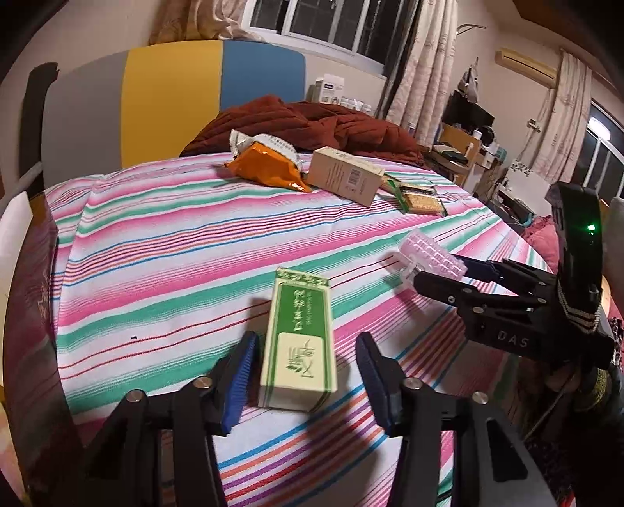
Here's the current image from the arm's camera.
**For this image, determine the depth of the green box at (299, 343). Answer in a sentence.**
The green box at (299, 343) sits about 10 cm away.

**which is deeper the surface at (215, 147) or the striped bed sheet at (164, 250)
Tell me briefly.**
The surface at (215, 147), I'd say.

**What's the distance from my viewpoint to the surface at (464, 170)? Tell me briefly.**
Roughly 143 cm.

